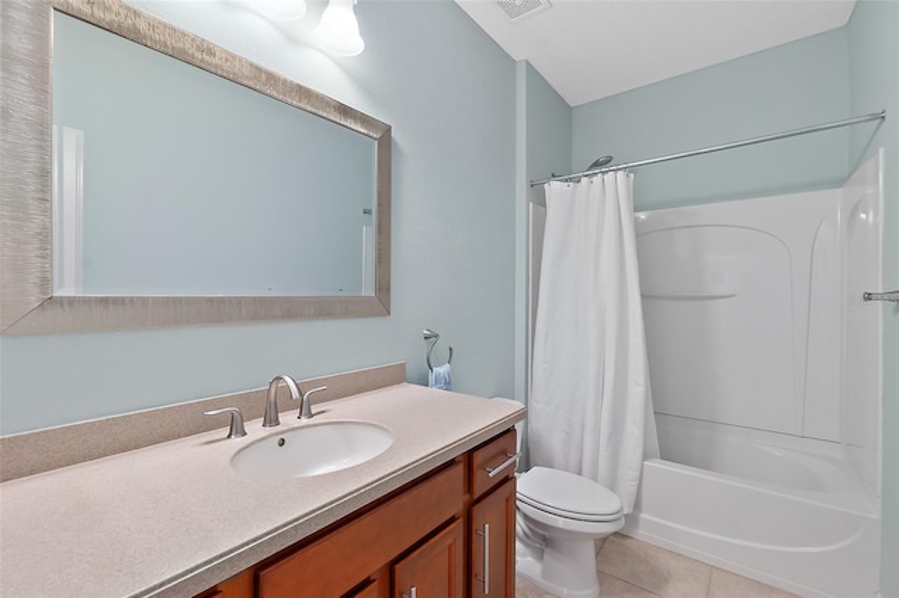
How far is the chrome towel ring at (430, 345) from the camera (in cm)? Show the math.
Opposite edges: (426, 328), (432, 370)
True span ≈ 18.6 cm
Apparent span = sqrt((432 - 426)^2 + (370 - 328)^2) = 42 px
Focal length ≈ 380 px
Distance = focal length * true span / apparent span = 380 * 18.6 / 42 = 168.3 cm
